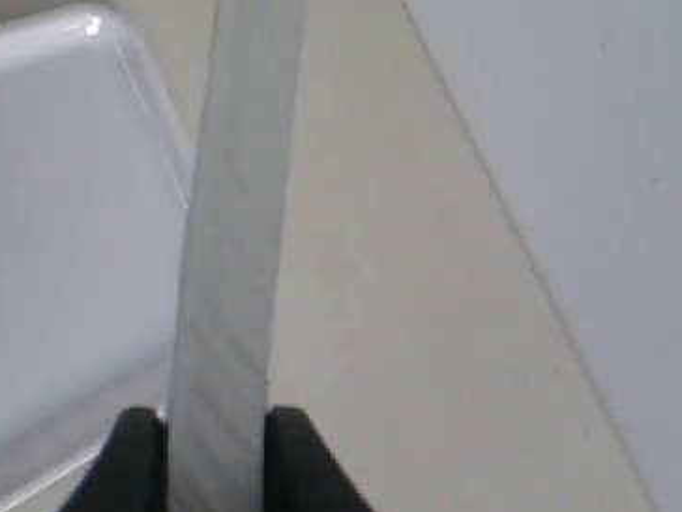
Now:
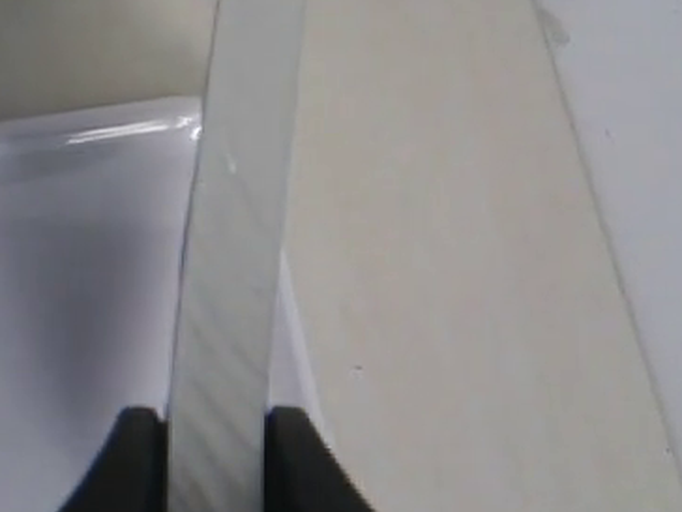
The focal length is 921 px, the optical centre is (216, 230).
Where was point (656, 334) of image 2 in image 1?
[488, 141]
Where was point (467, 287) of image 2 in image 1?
[330, 125]
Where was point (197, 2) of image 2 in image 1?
out of view
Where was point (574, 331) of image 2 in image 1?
[423, 148]
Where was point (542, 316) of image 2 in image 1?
[395, 139]
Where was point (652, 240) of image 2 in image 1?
[471, 66]
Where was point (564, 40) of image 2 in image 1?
out of view
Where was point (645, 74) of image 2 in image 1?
out of view
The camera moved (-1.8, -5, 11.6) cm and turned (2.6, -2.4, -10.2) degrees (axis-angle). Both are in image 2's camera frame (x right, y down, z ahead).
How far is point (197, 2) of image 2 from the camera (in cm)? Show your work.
In image 1: out of view, so can't triangulate
Estimated depth ~ 37.0 cm
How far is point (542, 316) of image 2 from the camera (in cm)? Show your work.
In image 1: (395, 139)
Lens distortion: small
With the camera's turn undone = (395, 139) rotated by (-2.6, 2.4, 10.2) degrees = (444, 217)
Disparity in y = 217 - 316 = -99 px
Pixels from centre = 217 - 230 = -13 px
Depth = (focal length * move down - pixels from centre * move ahead) / disparity = (921 * (-5) - (-13) * 11.6) / (-99) = (-4605 - (-150.8)) / (-99) = -4454.2 / (-99) = 45.0 cm
